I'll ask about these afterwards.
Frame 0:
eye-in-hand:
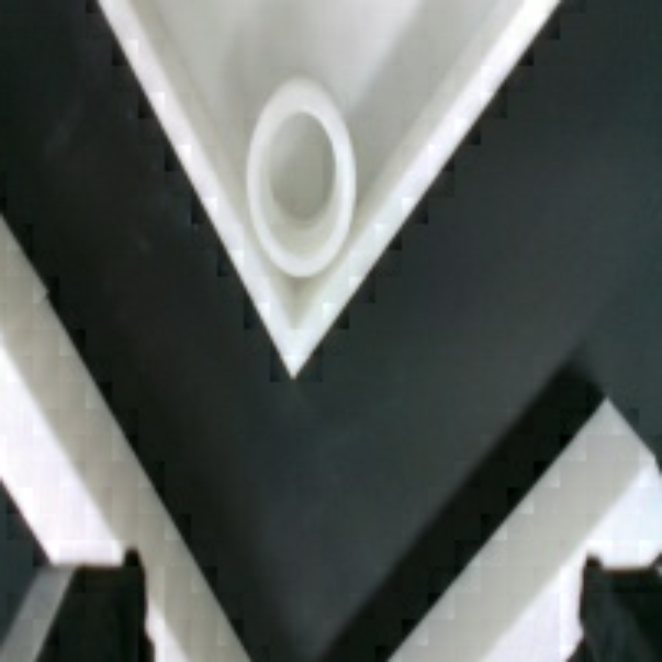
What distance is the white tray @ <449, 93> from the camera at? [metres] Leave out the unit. 0.165
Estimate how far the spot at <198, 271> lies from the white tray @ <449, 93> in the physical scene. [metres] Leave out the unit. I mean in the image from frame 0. 0.095
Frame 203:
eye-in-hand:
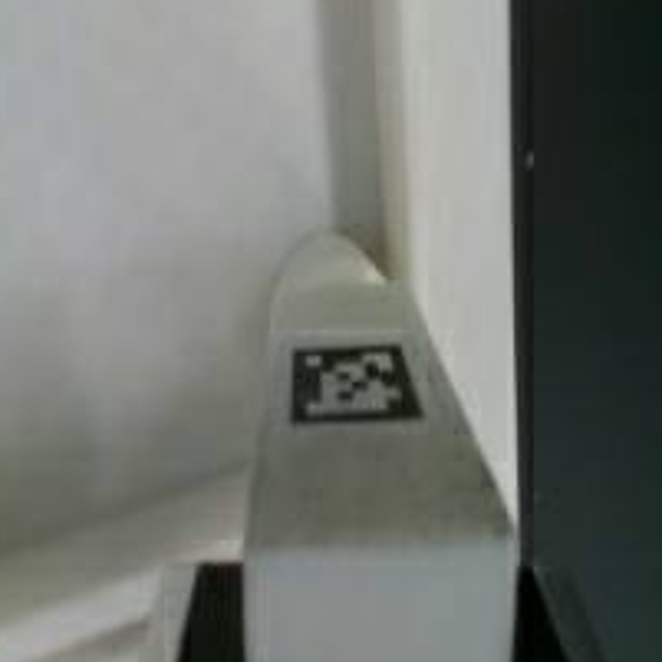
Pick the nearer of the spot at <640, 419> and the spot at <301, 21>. spot at <301, 21>
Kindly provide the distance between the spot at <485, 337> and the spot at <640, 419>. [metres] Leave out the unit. 0.080
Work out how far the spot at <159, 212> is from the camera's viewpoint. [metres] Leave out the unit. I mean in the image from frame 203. 0.141
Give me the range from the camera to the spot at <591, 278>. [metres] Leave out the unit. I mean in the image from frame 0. 0.197
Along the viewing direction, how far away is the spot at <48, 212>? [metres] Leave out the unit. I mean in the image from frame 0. 0.185
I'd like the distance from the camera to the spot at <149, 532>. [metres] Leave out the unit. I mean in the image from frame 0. 0.191
